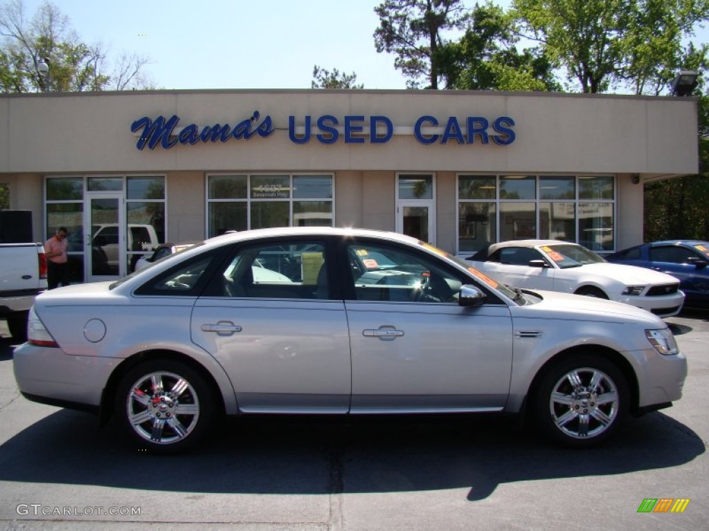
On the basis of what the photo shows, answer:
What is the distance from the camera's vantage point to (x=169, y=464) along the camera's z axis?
414 cm

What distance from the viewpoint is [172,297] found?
430 centimetres

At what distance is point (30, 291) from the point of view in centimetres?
835

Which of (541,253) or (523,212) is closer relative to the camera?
(541,253)

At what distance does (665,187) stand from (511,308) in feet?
87.0

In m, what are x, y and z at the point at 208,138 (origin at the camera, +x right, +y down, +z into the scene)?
(-3.54, -3.09, 14.37)

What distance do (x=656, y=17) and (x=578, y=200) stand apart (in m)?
17.3

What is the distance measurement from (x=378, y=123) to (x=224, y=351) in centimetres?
1123

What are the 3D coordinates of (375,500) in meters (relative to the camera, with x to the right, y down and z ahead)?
(0.13, 1.44, 3.60)

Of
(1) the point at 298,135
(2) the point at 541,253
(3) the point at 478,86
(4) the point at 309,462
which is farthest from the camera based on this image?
(3) the point at 478,86

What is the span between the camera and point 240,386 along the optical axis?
4.20 m

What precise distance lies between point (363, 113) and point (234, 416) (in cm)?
1146

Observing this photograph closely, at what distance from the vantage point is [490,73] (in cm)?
3119

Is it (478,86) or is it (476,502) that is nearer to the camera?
(476,502)

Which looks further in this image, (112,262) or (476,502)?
(112,262)

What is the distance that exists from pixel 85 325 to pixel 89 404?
0.56m

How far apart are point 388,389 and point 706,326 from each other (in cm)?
848

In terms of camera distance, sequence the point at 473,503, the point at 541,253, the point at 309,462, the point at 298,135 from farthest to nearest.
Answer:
the point at 298,135 → the point at 541,253 → the point at 309,462 → the point at 473,503

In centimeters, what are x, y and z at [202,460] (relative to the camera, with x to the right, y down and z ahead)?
(-109, 140, 423)

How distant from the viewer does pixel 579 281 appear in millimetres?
9656

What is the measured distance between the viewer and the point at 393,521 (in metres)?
3.34

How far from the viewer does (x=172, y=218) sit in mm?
15414

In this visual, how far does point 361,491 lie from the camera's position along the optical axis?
3.73 metres
